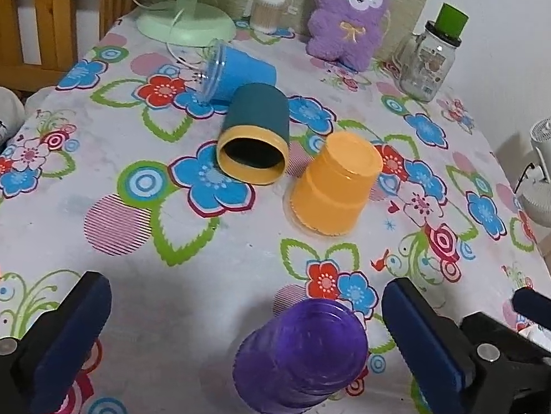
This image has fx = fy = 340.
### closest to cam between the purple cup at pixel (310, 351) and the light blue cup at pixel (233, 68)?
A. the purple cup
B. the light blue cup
A

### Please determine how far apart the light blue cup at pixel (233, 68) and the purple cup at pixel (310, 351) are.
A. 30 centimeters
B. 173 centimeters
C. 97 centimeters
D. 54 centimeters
A

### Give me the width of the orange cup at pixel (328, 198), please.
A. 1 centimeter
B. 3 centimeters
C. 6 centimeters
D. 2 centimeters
C

